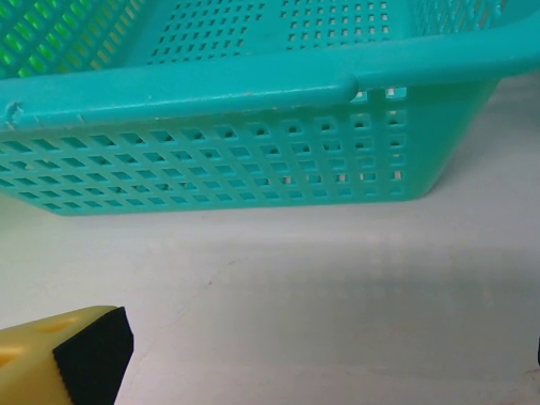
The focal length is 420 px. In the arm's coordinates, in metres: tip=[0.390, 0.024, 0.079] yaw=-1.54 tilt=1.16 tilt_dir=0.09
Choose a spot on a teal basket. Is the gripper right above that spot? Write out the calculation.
Teal basket: at (183, 66)
Going straight down, the gripper lands at: (357, 397)
Gap right in the picture ≈ -0.032 m
Gap up in the picture ≈ 0.049 m
Picture right, in the arm's axes = (cos(yaw), sin(yaw)) = (cos(-1.54), sin(-1.54)) = (0.031, -1.000)
Picture up, in the arm's axes = (-sin(yaw), cos(yaw)) = (1.000, 0.031)
Move = gap right × picture right + gap up × picture up = -0.032 × (0.031, -1.000) + 0.049 × (1.000, 0.031) = (0.048, 0.034) m
New position = tip + move = (0.390, 0.024) + (0.048, 0.034) = (0.438, 0.058) m
Length of the move = √(0.048² + 0.034²) = 0.059 m
Lined up (within 0.02 m)? 0.059 ≥ 0.02, so no
